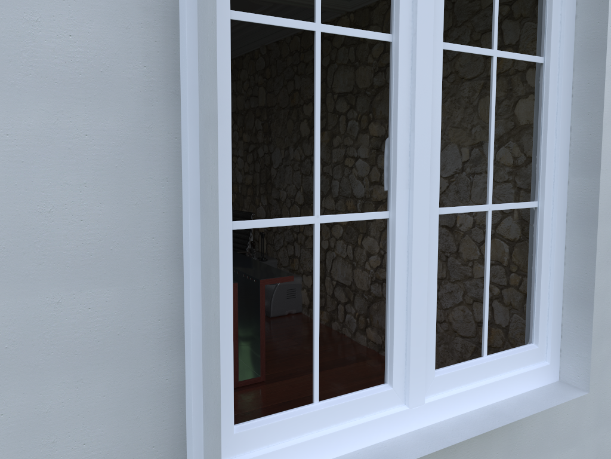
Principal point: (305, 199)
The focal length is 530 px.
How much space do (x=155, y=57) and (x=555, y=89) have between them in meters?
1.49

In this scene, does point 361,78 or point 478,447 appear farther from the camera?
point 361,78

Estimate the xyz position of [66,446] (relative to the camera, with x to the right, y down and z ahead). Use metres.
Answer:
(-0.60, 0.62, 1.33)

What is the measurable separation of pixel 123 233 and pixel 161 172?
186 mm

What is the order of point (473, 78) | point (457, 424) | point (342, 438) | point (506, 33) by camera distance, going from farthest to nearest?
point (473, 78)
point (506, 33)
point (457, 424)
point (342, 438)

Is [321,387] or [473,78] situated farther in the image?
[321,387]

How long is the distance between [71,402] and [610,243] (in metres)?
2.36

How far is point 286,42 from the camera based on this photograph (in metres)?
5.39

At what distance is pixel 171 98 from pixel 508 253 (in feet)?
7.94

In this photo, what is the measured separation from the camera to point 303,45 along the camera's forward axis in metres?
5.10

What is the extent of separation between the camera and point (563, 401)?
6.44 ft

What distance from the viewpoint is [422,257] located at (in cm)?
171

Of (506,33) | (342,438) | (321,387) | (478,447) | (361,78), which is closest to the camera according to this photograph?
(342,438)

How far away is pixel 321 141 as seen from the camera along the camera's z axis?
487 cm

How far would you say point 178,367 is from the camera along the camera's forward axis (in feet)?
4.80

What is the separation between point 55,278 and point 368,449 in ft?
3.45

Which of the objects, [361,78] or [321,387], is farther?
[361,78]

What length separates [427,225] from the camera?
171 centimetres

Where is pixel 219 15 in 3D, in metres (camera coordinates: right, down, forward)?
(-0.22, -0.46, 1.32)

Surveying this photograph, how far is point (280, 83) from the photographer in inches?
218

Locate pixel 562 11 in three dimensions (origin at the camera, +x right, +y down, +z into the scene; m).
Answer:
(0.97, -0.71, 1.99)

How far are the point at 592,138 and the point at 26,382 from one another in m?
2.00

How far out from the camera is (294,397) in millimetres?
3479
